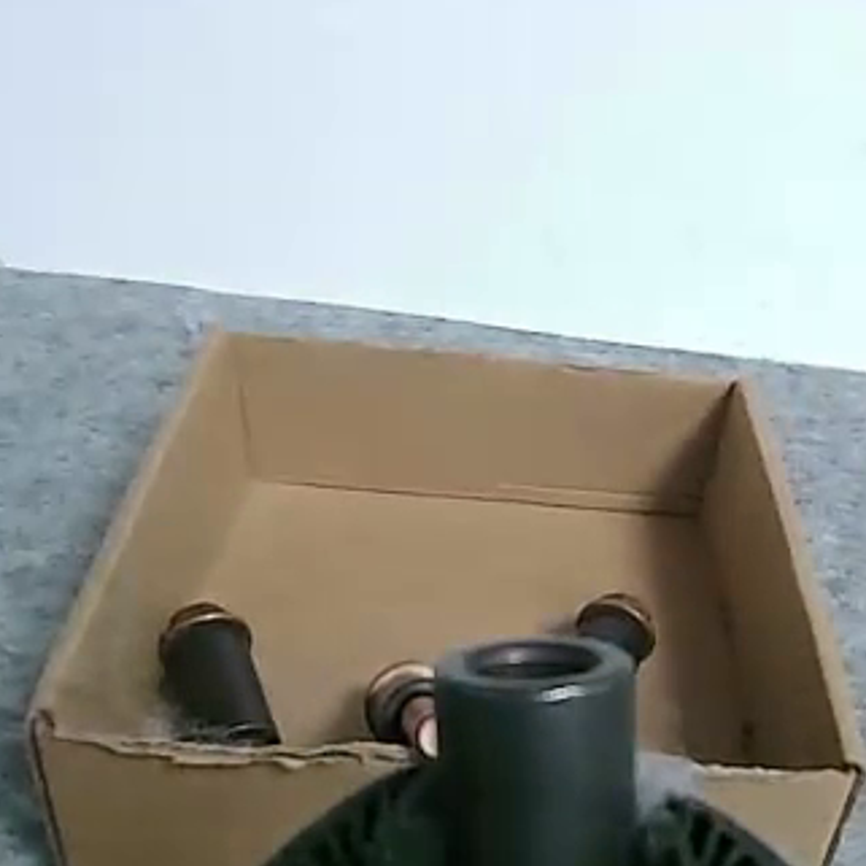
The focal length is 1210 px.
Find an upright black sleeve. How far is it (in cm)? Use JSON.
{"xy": [530, 729], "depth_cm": 11.4}
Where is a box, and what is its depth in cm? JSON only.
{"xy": [171, 813], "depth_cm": 23.4}
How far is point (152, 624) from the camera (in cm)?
27.6
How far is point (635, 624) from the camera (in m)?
0.309
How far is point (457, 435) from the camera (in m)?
0.360
